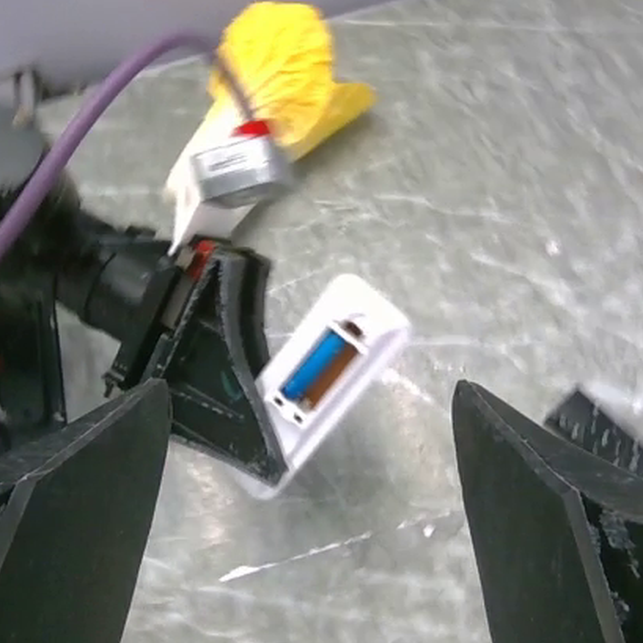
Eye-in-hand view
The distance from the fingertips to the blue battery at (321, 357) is 16.9 centimetres.
